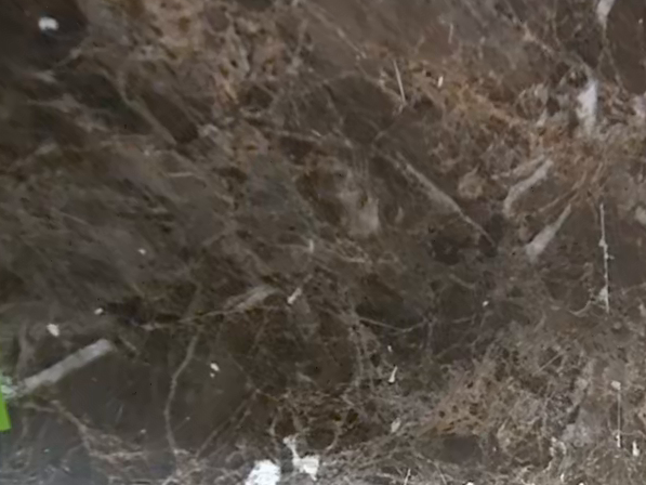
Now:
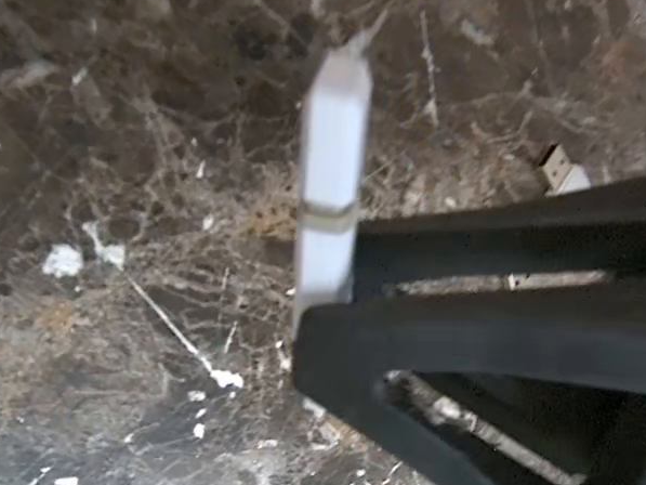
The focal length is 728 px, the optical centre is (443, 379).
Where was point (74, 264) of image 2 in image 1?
[272, 478]
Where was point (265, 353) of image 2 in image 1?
out of view
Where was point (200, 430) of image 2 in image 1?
out of view
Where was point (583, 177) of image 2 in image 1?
out of view
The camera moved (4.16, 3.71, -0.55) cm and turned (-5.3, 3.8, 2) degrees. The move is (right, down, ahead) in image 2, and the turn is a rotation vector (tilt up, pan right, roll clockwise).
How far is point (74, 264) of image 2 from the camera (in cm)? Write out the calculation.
In image 1: (272, 478)
Lens distortion: small, but non-square pixels can throw off triangulation
Estimated depth ≈ 19.3 cm
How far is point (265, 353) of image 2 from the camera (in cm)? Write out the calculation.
In image 1: out of view, so can't triangulate
Estimated depth ≈ 23.4 cm
